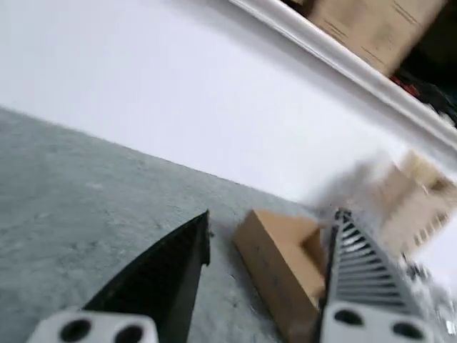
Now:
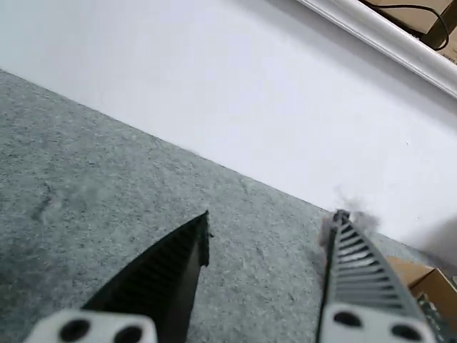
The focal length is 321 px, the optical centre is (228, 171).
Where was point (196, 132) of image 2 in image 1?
[83, 110]
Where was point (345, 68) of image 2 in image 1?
[234, 39]
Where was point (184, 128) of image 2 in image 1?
[69, 105]
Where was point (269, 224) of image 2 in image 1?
[172, 200]
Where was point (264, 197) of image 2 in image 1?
[167, 174]
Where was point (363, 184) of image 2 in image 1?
[262, 153]
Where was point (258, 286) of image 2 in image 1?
hidden
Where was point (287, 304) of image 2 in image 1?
hidden
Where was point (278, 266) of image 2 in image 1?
hidden
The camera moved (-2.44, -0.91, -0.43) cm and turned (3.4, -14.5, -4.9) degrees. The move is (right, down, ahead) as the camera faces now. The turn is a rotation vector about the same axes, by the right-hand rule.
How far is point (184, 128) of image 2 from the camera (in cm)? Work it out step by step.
In image 1: (69, 105)
Lens distortion: small
Corrected for the turn = (69, 105) rotated by (-3.4, 14.5, 4.9) degrees = (166, 120)
Parallax in x = 166 - 184 = -18 px
Pixels from centre = 166 - 228 = -62 px
Depth = (focal length × move right - pixels from centre × move ahead) / parallax = (321 × (-2.44) - (-62) × (-0.43)) / (-18) = (-783.24 - 26.66) / (-18) = -809.9 / (-18) = 45.0 cm
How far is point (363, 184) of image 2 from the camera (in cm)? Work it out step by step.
In image 1: (262, 153)
Lens distortion: small
Corrected for the turn = (262, 153) rotated by (-3.4, 14.5, 4.9) degrees = (349, 178)
Parallax in x = 349 - 363 = -14 px
Pixels from centre = 349 - 228 = 121 px
Depth = (focal length × move right - pixels from centre × move ahead) / parallax = (321 × (-2.44) - 121 × (-0.43)) / (-14) = (-783.24 - (-52.03)) / (-14) = -731.21 / (-14) = 52.2 cm
